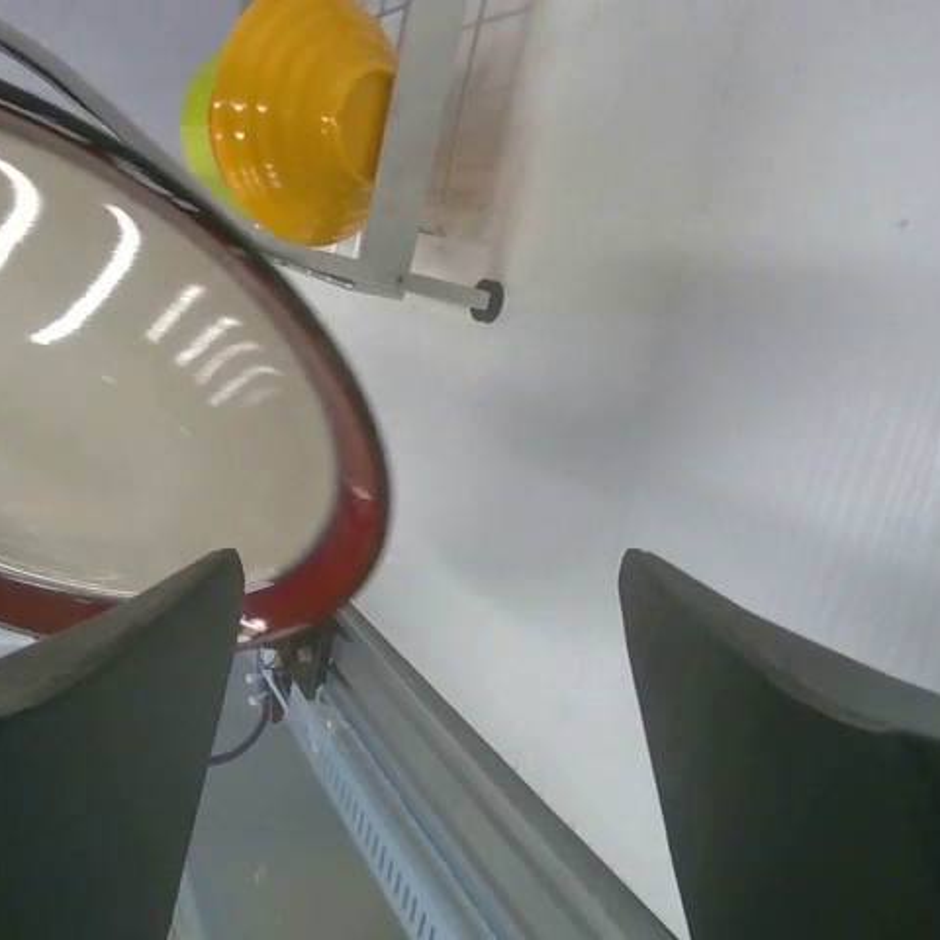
How far laterally do the gripper fingers have to travel to be aligned with the yellow bowl at (306, 67)? Reply in plain English.
Answer:
It comes to 5.8 centimetres to the left.
how far in front of the tool tip is the yellow bowl at (306, 67), along the approach
Reply in plain English.
Answer:
Roughly 29.1 centimetres ahead of the tips.
